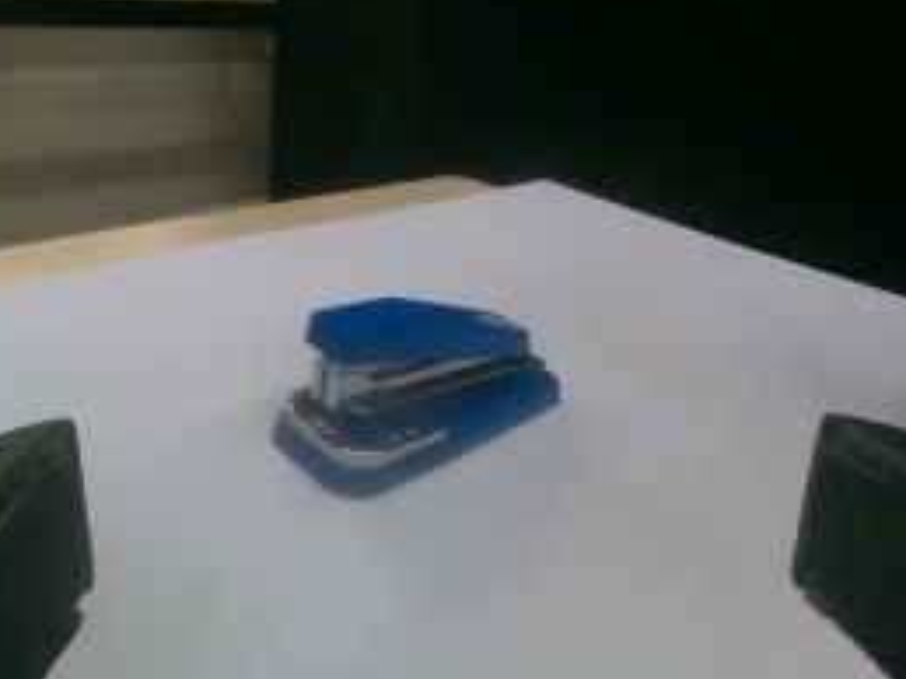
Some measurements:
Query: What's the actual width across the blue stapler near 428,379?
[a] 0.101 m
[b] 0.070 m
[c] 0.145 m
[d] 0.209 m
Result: [b]
